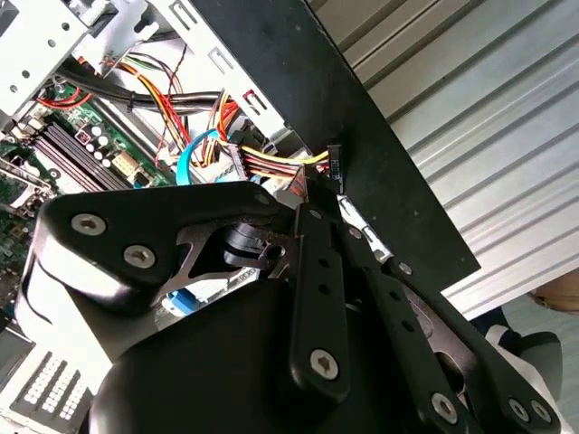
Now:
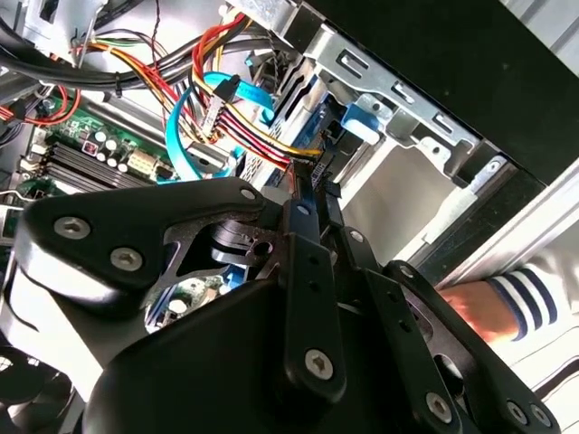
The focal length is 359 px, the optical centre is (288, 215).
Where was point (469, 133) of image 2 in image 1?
[384, 244]
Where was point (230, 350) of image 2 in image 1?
on the gripper
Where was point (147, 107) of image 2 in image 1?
[148, 120]
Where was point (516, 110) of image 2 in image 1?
[417, 241]
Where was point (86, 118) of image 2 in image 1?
[88, 111]
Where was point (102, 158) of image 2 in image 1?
[91, 149]
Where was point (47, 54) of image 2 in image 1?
[77, 57]
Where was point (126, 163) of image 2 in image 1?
[110, 160]
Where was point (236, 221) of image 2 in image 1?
moved
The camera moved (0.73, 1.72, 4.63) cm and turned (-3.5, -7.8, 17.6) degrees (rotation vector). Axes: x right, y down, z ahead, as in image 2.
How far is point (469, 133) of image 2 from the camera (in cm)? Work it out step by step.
Match in image 1: (384, 244)
Lens distortion: small
Without the rotation = (384, 244) rotated by (3.5, 7.8, -17.6) degrees = (439, 184)
Parallax in y = 184 - 133 = 51 px
Pixels from centre = 184 - 215 = -31 px
Depth = (focal length * move down - pixels from centre * move ahead) / parallax = (359 * 1.72 - (-31) * 4.63) / 51 = (617.48 - (-143.53)) / 51 = 761.01 / 51 = 14.9 cm
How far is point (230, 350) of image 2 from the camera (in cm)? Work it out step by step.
Match in image 1: it moves with the camera, so can't triangulate
Depth by eye: about 6.8 cm
